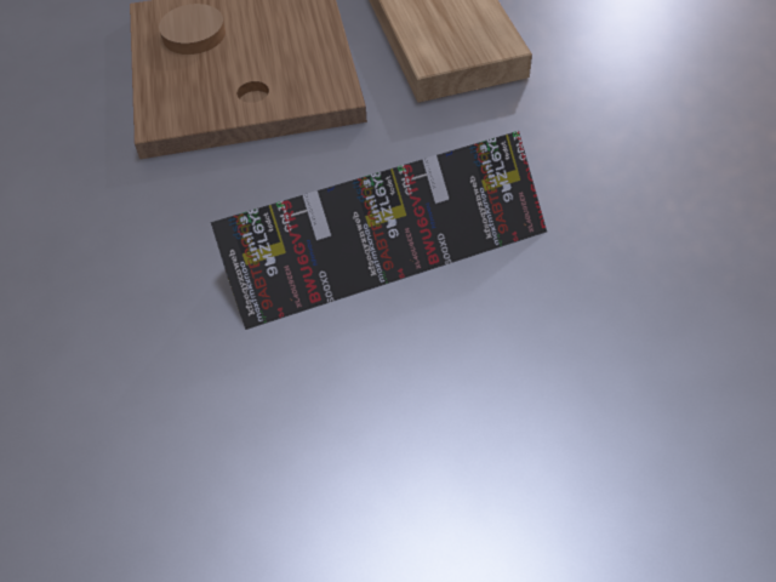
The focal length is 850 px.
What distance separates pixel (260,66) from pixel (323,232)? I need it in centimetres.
14.0 centimeters
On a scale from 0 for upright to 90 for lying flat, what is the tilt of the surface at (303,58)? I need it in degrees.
90 degrees
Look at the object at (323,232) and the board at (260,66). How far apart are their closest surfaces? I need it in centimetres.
7.0 centimeters
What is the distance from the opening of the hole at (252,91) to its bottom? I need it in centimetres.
0.7 centimeters
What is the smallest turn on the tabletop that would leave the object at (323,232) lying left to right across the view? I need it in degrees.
21 degrees
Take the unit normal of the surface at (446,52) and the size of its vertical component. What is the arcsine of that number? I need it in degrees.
90 degrees
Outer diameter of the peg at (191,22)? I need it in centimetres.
3.7 centimeters
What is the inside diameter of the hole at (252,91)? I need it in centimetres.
1.8 centimeters
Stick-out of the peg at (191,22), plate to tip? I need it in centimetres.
0.8 centimeters
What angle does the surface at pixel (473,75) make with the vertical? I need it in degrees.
0 degrees
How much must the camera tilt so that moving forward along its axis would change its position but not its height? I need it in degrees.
53 degrees
